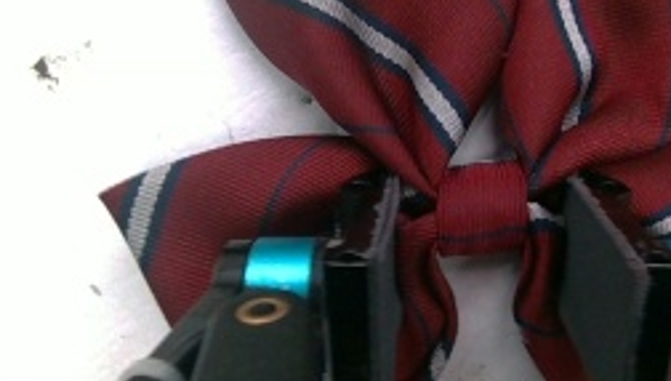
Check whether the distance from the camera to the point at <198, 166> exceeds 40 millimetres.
yes

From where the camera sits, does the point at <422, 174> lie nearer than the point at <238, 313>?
no

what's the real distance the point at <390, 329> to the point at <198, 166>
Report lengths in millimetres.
about 39 millimetres

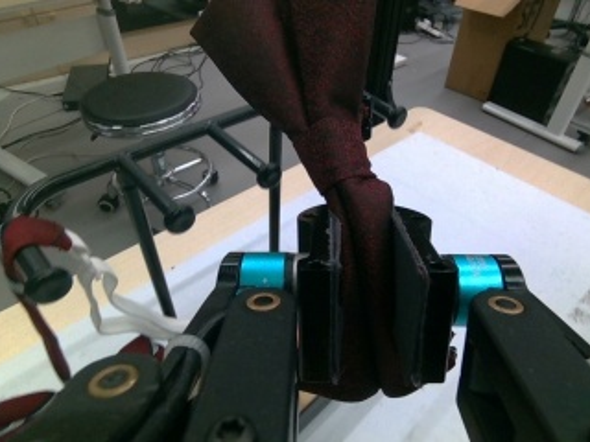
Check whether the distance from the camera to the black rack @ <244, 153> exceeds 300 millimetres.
no

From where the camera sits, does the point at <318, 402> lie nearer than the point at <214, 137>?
no

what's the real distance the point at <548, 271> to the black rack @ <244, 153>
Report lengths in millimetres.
about 346 millimetres

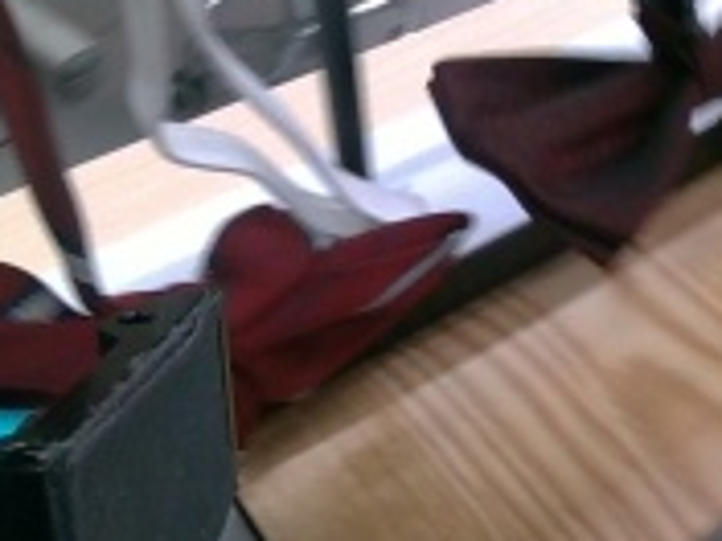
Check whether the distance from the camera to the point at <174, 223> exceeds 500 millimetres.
no

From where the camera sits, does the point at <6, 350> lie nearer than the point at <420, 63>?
yes

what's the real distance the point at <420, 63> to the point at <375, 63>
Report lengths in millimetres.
about 20 millimetres

